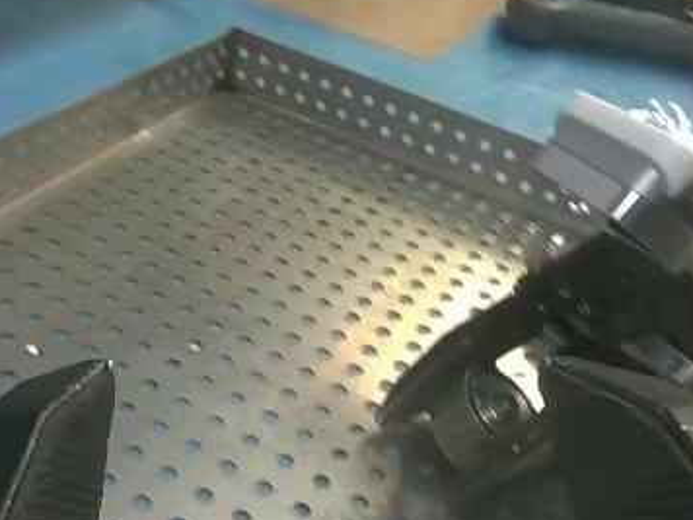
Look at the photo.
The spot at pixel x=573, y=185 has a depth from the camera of 234 millimeters.
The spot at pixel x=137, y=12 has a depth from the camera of 542 millimeters.
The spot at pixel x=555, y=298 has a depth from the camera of 255 millimeters.
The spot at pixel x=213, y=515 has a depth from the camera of 224 millimeters.
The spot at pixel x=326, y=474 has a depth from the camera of 249 millimeters.
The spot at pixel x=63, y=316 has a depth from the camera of 283 millimeters.
